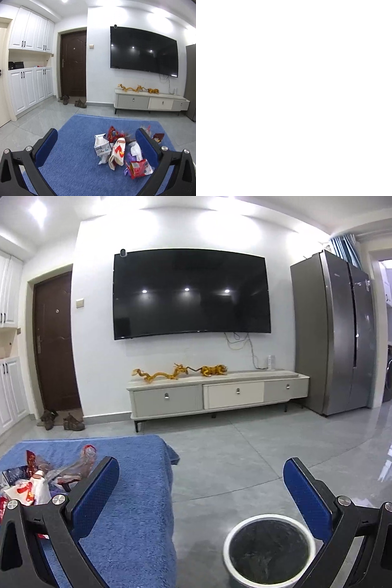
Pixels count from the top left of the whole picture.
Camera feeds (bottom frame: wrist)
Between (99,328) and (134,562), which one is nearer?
(134,562)

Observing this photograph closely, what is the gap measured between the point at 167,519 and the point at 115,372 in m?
1.701

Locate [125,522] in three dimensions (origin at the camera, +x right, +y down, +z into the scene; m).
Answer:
(-0.125, 0.223, 0.262)

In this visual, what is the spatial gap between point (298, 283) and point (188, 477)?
2254 mm

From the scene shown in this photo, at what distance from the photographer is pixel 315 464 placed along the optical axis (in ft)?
3.319

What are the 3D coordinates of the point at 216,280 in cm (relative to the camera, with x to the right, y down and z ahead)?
(19.1, -108.8, 165.9)

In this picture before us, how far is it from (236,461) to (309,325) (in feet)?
5.302

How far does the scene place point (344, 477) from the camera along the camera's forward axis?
31.93 inches

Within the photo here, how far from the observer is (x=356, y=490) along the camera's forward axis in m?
0.685

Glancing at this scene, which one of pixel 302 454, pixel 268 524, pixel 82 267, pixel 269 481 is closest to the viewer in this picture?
pixel 268 524

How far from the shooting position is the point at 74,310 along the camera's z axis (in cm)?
155.5

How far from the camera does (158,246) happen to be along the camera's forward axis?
153.0 centimetres

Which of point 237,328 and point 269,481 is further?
point 237,328

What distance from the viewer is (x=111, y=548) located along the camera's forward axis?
0.203 metres

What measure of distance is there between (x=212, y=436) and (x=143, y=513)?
1.266 metres

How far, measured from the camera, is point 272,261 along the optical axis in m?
1.748

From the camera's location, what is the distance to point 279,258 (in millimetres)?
1748
